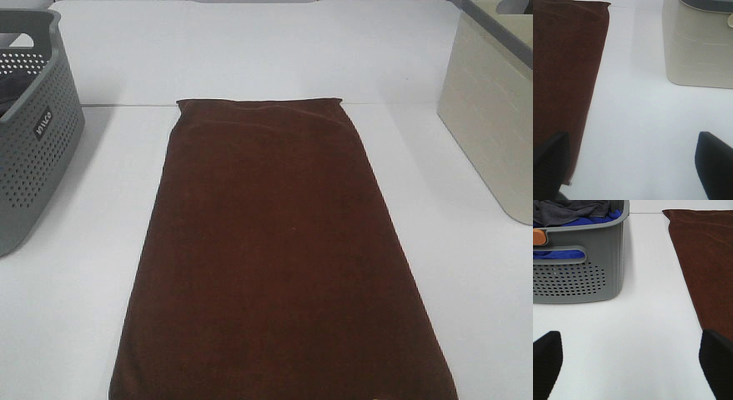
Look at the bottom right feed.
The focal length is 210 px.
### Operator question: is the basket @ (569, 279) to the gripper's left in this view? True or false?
true

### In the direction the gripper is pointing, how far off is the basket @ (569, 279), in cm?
26.2

